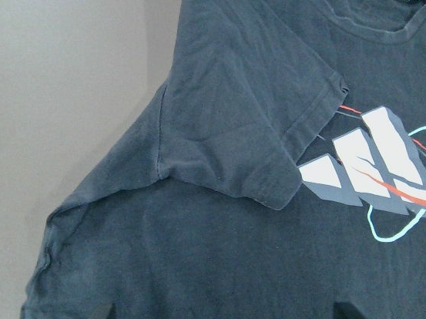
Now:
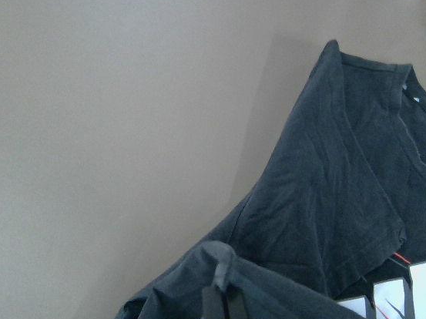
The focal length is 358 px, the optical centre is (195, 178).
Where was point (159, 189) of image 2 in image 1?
[65, 134]
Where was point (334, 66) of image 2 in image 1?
out of view
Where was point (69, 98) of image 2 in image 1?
out of view
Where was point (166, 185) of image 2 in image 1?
[73, 127]
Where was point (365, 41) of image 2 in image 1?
out of view
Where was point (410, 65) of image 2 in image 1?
out of view
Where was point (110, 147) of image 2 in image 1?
out of view
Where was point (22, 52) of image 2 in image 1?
out of view
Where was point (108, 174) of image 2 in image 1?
out of view
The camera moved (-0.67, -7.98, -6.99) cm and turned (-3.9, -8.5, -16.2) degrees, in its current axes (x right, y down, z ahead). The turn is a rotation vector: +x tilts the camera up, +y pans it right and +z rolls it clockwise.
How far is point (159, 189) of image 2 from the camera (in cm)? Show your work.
Match in image 1: (65, 134)
Lens distortion: small
Corrected for the turn = (65, 134) rotated by (3.9, 8.5, 16.2) degrees = (141, 85)
Parallax in y = 85 - 189 = -104 px
Pixels from centre = 85 - 178 = -93 px
Depth = (focal length · move down - pixels from centre · move ahead) / parallax = (358 · (-7.98) - (-93) · (-6.99)) / (-104) = (-2856.84 - 650.07) / (-104) = -3506.91 / (-104) = 33.7 cm
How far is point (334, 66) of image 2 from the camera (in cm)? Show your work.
Match in image 1: out of view, so can't triangulate
Estimated depth ≈ 39.3 cm
